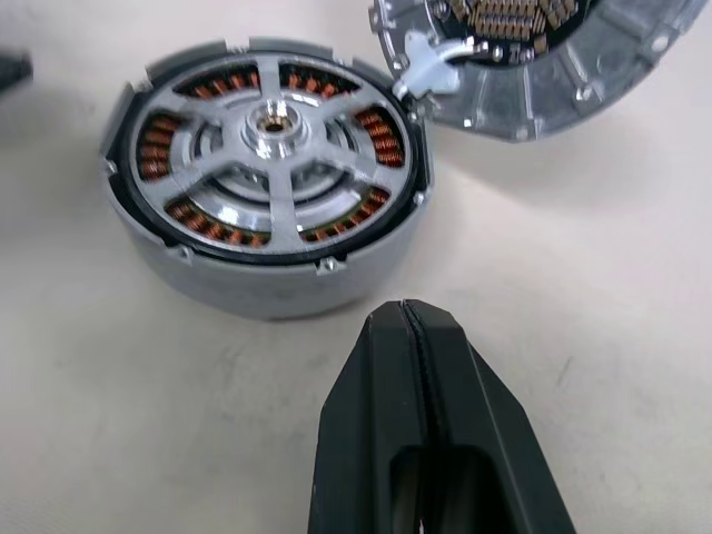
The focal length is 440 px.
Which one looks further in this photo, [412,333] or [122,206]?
[122,206]

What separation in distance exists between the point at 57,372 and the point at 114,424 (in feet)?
0.073

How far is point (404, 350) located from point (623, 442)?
9.0 centimetres

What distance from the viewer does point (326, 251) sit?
0.110 metres

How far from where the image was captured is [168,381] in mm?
118

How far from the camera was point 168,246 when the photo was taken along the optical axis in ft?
0.351

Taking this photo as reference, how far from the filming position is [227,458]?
0.361ft

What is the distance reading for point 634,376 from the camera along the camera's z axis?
0.427 ft

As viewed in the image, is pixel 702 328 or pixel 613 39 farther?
pixel 702 328

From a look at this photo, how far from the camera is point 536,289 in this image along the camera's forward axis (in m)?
0.141

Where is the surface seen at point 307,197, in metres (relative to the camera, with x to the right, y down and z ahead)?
(-0.012, -0.019, 0.122)

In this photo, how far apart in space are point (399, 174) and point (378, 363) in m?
0.071

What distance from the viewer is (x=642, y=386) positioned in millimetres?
129

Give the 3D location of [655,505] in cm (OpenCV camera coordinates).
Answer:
(8.0, 6.2, 11.3)

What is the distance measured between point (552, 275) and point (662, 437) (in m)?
0.055

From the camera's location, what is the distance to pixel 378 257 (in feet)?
0.386

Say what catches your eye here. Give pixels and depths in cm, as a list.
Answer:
- motor housing [239,284]: 10.9 cm
- spoked rotor [270,155]: 12.2 cm
